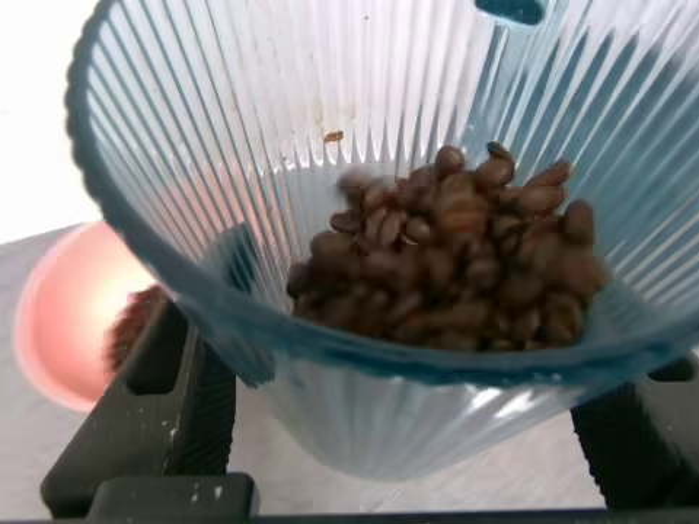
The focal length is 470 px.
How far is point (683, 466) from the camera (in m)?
0.07
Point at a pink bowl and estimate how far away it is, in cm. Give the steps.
Location: (61, 312)
Endpoints: (25, 286), (110, 327)
Size in pixels = sqrt((110 - 25)^2 + (327 - 286)^2) = 94 px
Real size ≈ 6.3 cm
Depth = focal length * real size / size in pixels = 470 * 6.3 / 94 = 31.5 cm
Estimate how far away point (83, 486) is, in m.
0.07
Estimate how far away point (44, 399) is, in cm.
34.7
